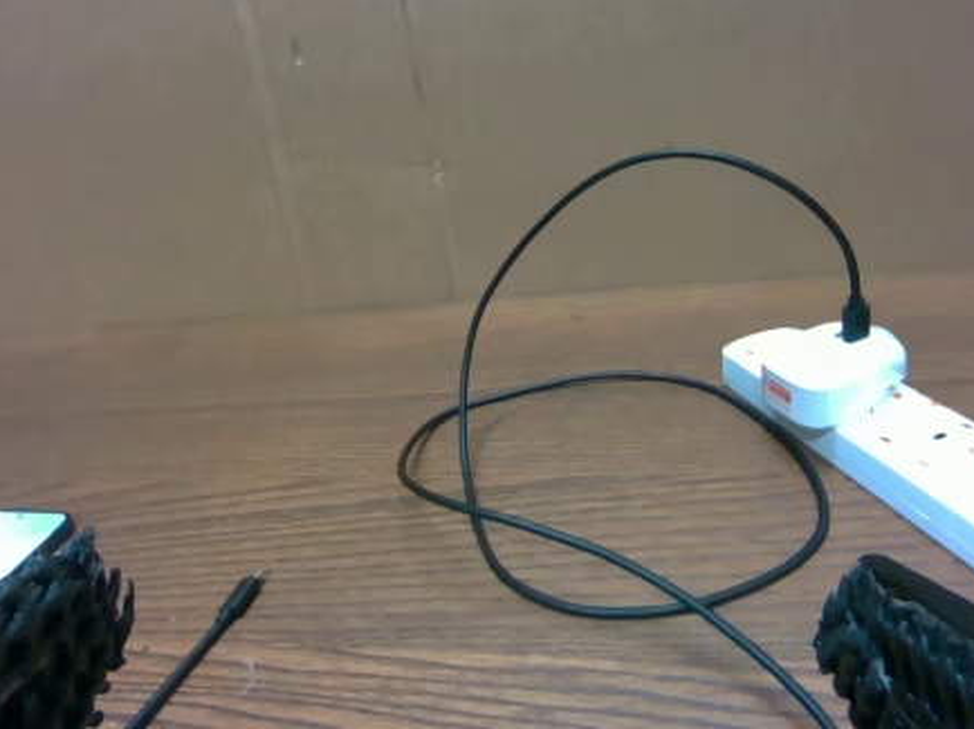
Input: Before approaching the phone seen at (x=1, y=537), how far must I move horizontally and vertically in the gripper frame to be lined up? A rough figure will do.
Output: Left: 0.29 m, down: 0.22 m
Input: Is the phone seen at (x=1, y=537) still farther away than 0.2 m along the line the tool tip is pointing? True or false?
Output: True
